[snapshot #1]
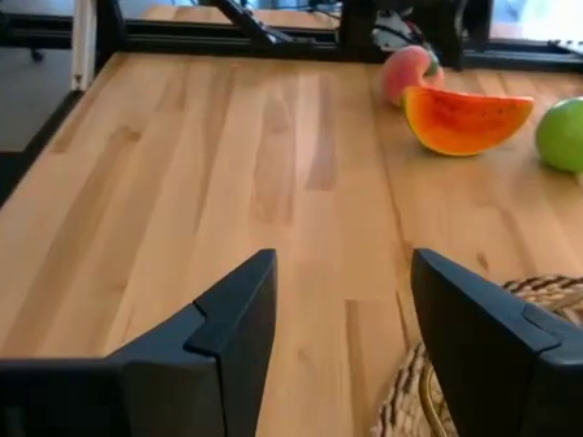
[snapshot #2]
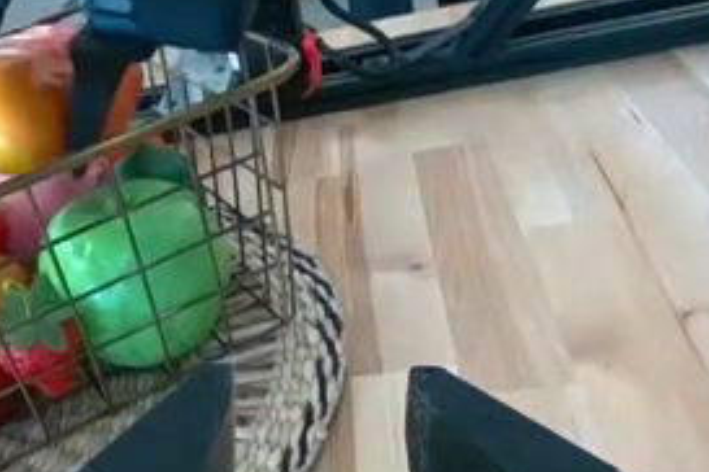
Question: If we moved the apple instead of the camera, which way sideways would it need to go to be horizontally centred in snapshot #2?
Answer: Right

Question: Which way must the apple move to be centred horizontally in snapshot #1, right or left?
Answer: Left

